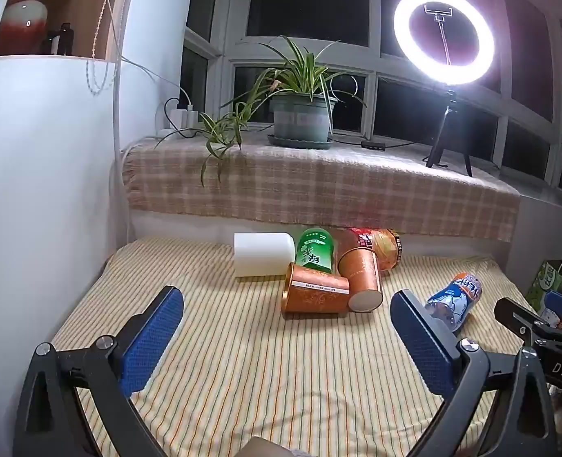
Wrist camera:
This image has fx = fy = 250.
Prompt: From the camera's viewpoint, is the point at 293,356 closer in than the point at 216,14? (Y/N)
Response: Y

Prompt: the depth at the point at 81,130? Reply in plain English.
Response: The estimated depth of the point at 81,130 from the camera is 324 mm.

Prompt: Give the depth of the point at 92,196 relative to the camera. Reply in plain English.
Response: The distance between the camera and the point at 92,196 comes out to 391 mm.

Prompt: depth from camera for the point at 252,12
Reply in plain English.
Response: The distance from the camera to the point at 252,12 is 887 mm.

